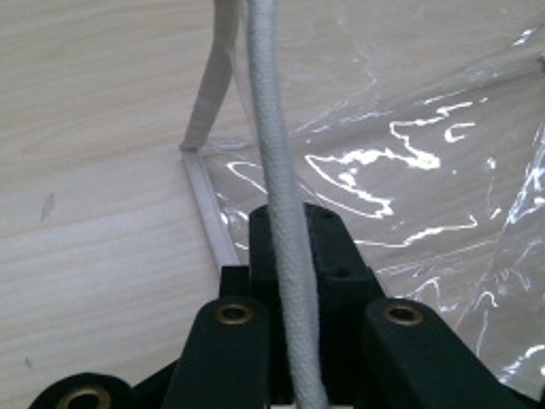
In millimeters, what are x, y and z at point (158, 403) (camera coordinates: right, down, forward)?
(-17, 30, 68)

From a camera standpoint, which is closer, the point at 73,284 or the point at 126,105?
the point at 73,284

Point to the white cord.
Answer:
(284, 207)

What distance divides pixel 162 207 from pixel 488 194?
0.181 meters

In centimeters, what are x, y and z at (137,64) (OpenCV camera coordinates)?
(-8.5, -8.8, 29.0)

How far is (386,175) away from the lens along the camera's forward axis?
10.47 inches

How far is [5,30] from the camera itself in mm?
296

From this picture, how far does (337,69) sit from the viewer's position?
30.0 centimetres

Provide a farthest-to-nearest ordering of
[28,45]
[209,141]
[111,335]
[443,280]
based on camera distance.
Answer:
[28,45] → [209,141] → [443,280] → [111,335]

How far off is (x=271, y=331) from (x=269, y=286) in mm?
11

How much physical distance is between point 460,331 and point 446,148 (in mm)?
108

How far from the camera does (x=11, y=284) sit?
8.76 inches

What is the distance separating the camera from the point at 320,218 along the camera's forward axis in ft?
0.378

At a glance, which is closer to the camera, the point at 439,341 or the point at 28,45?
the point at 439,341

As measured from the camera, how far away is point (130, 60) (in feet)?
0.957

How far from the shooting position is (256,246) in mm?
98

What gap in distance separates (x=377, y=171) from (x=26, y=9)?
0.254 metres

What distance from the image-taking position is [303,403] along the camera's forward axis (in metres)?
0.075
